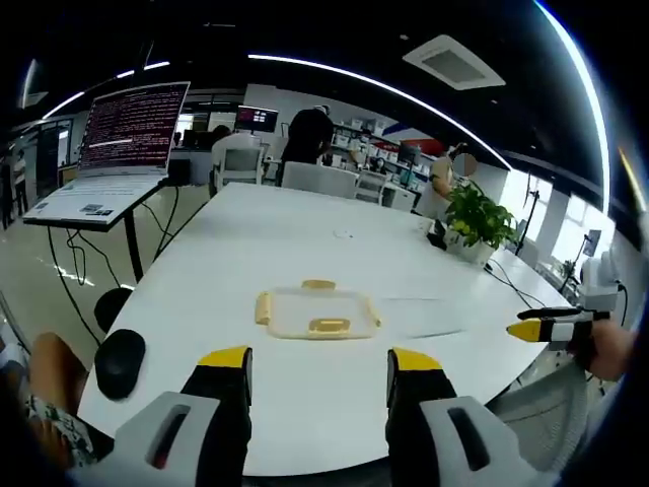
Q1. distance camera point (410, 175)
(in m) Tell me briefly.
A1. Point (410, 175) lies at roughly 4.142 metres from the camera.

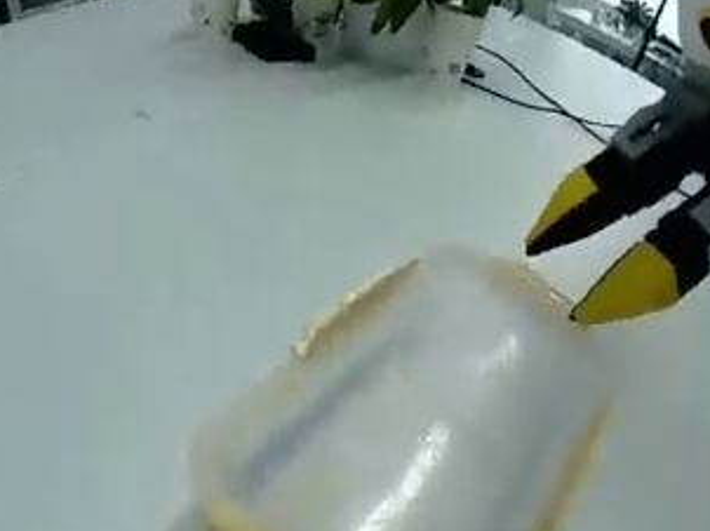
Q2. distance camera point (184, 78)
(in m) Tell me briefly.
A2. Point (184, 78) lies at roughly 0.514 metres from the camera.

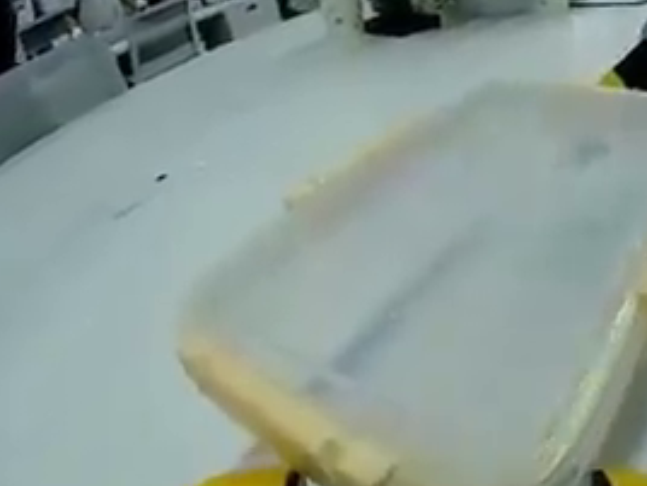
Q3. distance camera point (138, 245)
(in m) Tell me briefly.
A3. Point (138, 245) lies at roughly 0.344 metres from the camera.

